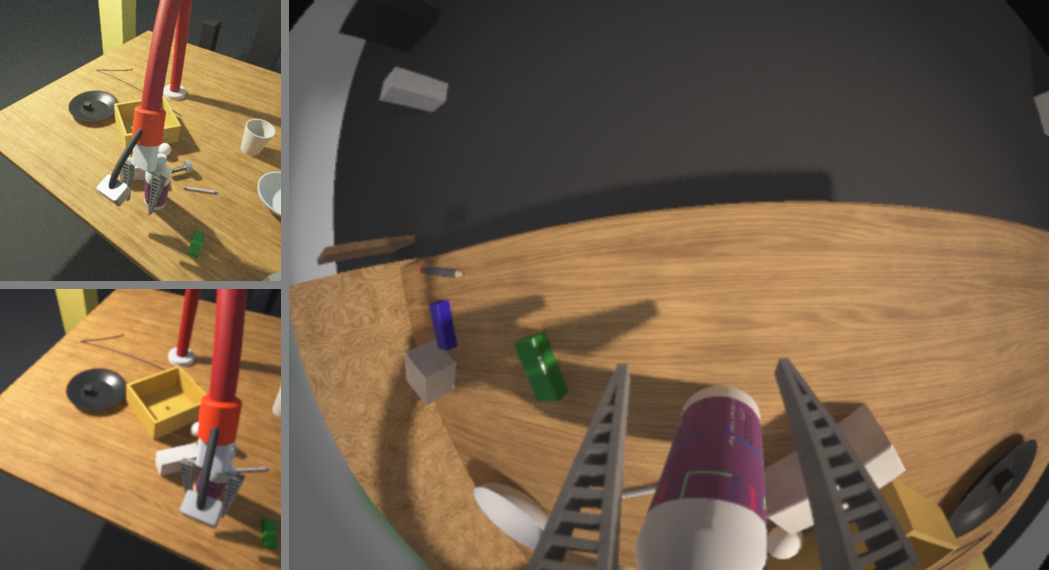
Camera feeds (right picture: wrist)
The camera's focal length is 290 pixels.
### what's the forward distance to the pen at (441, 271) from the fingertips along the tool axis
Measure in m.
0.135

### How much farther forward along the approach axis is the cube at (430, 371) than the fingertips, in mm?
72

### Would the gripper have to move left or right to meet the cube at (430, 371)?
left

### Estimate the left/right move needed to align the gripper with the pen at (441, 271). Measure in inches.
left: 9.9

